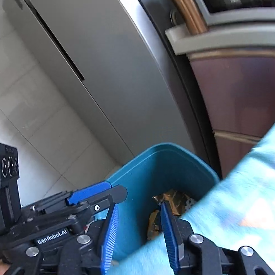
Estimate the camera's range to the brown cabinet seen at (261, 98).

About 0.406 m.

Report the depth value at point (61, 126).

About 1.204 m.

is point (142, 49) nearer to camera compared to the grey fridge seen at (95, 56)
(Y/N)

Y.

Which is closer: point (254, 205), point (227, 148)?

Point (254, 205).

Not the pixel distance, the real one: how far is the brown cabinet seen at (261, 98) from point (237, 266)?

About 0.516 m.

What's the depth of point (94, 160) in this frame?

About 1.406 m.

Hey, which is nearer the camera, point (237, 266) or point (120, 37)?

Point (237, 266).

